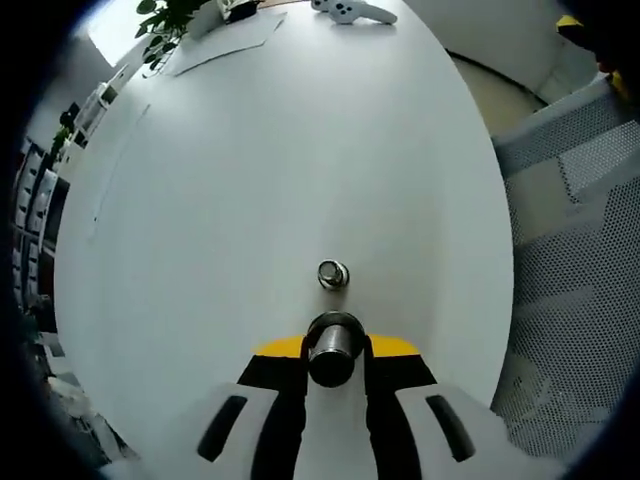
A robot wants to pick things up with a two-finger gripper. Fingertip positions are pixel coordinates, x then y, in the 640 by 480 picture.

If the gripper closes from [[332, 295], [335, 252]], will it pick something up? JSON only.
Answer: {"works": true}

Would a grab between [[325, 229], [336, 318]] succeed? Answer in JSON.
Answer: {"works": true}

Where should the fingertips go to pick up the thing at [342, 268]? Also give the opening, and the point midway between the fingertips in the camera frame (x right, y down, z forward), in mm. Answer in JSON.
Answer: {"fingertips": [[314, 295], [351, 253]], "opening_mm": 39, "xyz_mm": [0, 22, 146]}

